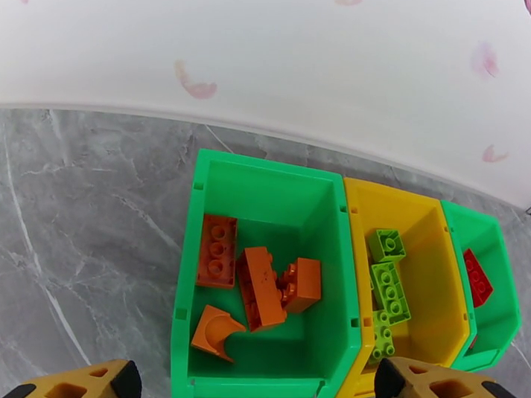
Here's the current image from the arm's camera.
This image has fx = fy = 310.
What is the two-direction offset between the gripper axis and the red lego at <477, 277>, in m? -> 0.253 to the right, then 0.105 down
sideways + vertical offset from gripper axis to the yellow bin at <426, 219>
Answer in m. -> 0.171 to the right, then 0.043 down
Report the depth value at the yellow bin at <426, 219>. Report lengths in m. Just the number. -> 0.287
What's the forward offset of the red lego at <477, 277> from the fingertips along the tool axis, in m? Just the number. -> 0.170
